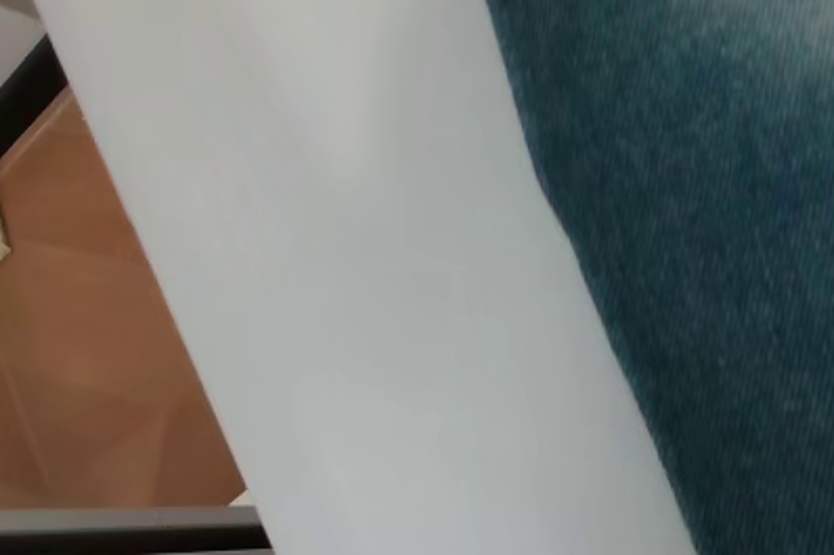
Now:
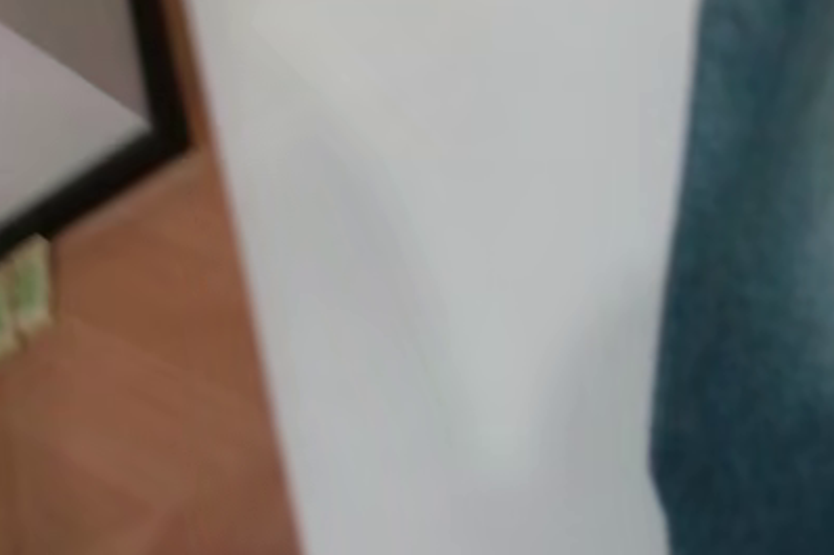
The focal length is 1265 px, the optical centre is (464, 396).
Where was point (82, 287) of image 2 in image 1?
[29, 210]
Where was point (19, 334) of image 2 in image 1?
out of view
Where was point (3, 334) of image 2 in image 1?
out of view
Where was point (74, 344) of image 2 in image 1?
[36, 269]
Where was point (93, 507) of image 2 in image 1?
[96, 424]
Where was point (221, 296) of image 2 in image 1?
hidden
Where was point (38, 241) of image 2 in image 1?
out of view
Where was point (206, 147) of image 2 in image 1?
hidden
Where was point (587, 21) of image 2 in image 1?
out of view
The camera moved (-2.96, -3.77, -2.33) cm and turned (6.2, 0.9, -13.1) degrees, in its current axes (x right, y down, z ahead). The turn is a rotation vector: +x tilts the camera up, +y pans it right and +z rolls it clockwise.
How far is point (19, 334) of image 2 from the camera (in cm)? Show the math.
Same point in image 1: out of view, so can't triangulate
Depth ~ 152.7 cm
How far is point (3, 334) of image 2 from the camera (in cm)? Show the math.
Same point in image 1: out of view, so can't triangulate
Depth ~ 153.9 cm
